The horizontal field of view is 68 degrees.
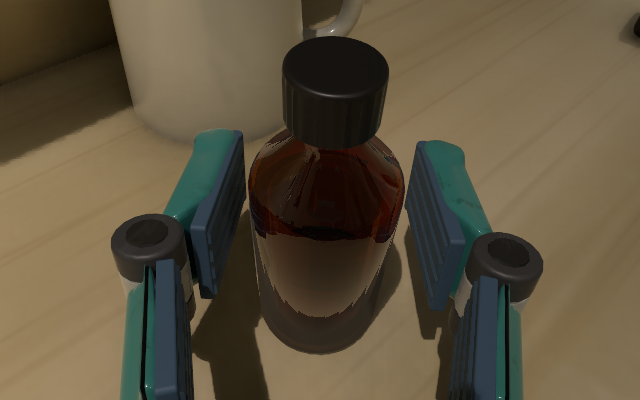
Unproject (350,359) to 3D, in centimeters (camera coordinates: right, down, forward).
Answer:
(0.9, 5.0, 14.9)

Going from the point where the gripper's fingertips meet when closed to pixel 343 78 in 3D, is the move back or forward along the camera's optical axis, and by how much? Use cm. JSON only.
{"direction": "back", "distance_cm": 4.9}

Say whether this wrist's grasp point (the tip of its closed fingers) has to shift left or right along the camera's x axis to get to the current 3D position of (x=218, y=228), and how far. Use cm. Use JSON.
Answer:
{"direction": "left", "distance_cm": 2.7}

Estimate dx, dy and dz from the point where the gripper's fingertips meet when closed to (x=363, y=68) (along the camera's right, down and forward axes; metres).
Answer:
(0.006, -0.023, -0.047)

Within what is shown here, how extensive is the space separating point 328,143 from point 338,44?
0.020 m

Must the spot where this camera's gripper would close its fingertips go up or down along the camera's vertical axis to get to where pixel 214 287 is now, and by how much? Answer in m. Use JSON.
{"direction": "down", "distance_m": 0.023}

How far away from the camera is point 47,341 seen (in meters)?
0.149

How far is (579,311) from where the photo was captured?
163 millimetres

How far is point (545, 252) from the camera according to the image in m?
0.179

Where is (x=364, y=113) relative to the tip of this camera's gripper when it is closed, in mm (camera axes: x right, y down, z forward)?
(6, -14, -47)

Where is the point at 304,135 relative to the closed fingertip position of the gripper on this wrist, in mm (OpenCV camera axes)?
(-5, -11, -44)

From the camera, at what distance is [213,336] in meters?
0.152

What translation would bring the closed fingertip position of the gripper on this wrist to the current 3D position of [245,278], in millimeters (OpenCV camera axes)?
(-28, 29, 30)

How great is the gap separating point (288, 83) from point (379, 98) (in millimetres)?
17

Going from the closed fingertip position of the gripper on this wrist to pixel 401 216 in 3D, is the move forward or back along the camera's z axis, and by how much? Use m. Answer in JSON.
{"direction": "forward", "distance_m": 0.050}

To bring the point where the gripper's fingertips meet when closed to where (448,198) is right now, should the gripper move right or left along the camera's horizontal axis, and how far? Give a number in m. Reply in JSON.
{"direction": "right", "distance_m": 0.029}

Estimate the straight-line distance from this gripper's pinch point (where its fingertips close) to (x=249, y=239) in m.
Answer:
0.052

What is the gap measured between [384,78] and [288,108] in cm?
1.9

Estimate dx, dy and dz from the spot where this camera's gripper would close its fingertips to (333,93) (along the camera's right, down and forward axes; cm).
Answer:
(0.0, -1.7, -5.2)

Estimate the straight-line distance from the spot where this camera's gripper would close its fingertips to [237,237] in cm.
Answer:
5.4
